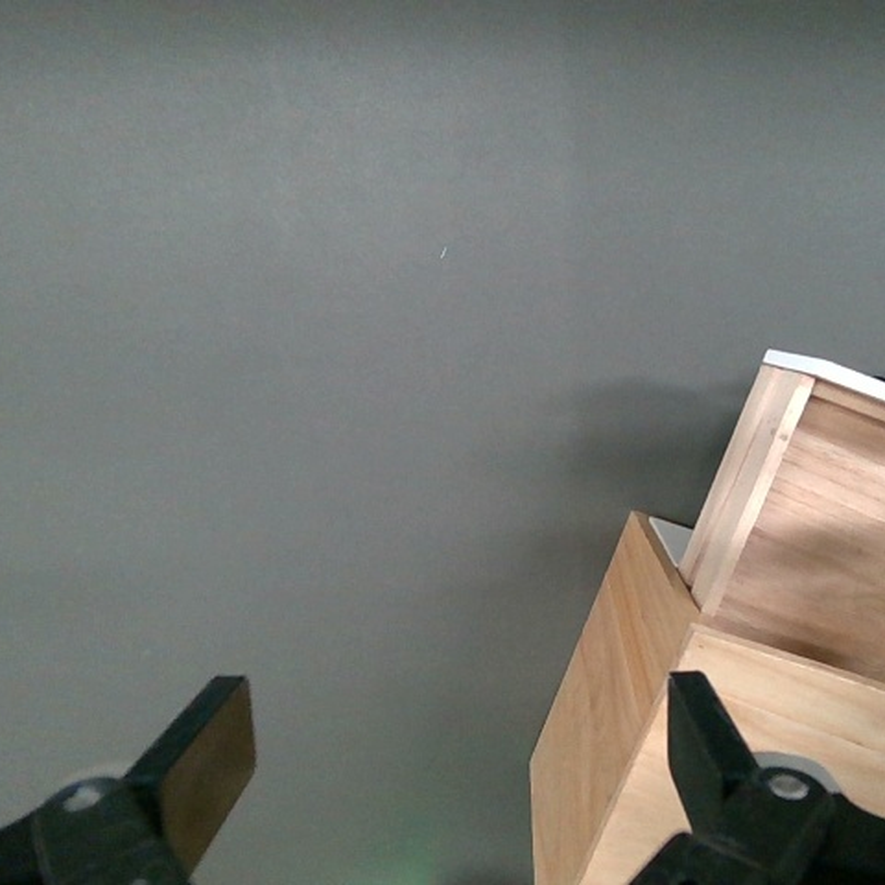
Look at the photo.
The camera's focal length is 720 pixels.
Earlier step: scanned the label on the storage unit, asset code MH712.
Q1. What distance along the pointing axis separates the jaws from the drawer near (873,535) (metres)?
A1. Roughly 0.292 m ahead of the tips.

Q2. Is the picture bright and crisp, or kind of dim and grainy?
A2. A bit dim and grainy

Q3. If I wanted my jaws lined up with the drawer near (873,535), how far would I slide sideways (metres)?
A3. I'd say 0.244 m to the right.

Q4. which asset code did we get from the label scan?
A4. MH712

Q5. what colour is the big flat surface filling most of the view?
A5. Plain grey

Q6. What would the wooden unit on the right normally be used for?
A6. It looks like a small drawer unit, normally used for storing small items.

